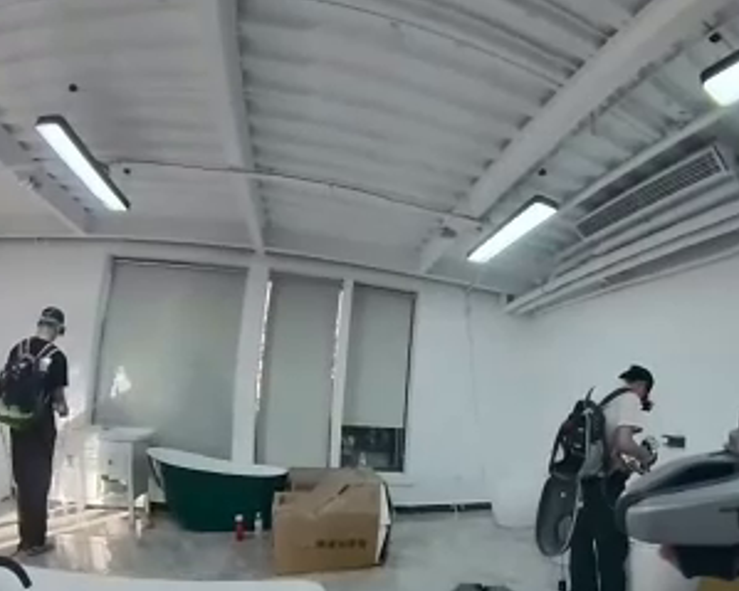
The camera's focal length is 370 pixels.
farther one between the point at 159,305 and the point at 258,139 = the point at 159,305
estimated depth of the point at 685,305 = 2.39 m
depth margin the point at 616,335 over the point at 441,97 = 0.91 m
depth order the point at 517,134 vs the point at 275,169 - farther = the point at 275,169
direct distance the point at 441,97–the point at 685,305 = 2.44 m
